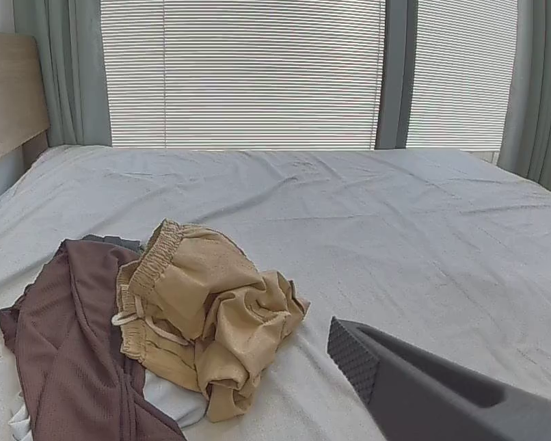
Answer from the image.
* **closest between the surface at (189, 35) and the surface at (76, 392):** surface at (76, 392)
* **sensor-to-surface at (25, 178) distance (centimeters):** 90.9
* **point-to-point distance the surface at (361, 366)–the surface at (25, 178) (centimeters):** 114.0
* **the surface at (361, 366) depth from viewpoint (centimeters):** 9.7
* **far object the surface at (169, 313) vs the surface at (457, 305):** surface at (457, 305)
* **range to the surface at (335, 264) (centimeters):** 74.6
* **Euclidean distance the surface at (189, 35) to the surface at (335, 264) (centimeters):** 116.6
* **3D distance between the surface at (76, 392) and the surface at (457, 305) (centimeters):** 62.6
